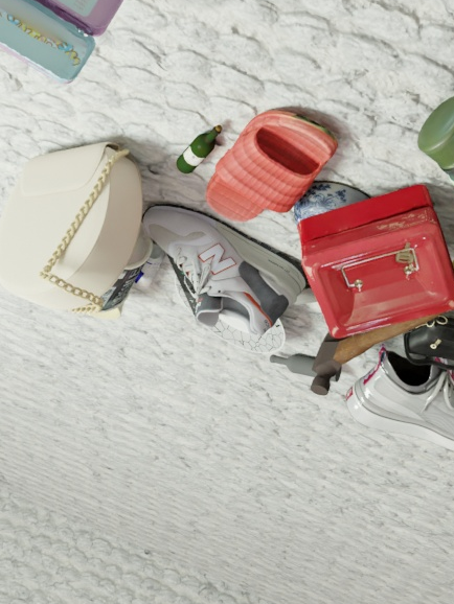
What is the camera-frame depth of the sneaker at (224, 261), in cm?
127.2
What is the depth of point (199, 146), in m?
1.119
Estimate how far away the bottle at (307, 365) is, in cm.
149.2
